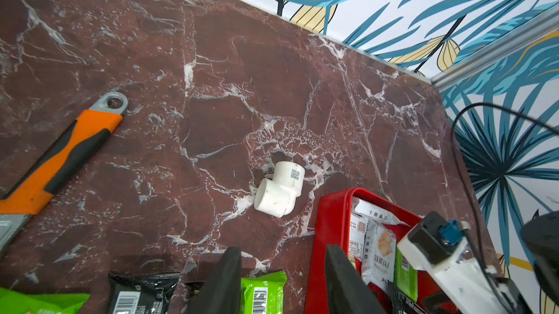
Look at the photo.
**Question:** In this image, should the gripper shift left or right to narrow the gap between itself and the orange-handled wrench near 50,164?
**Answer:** left

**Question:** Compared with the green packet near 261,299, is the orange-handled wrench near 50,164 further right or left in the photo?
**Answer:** left

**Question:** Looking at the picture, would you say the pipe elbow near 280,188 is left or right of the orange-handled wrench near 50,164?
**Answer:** right

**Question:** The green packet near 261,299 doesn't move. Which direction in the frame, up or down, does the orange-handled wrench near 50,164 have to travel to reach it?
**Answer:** down

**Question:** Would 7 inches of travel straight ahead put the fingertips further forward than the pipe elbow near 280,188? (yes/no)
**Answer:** Yes.

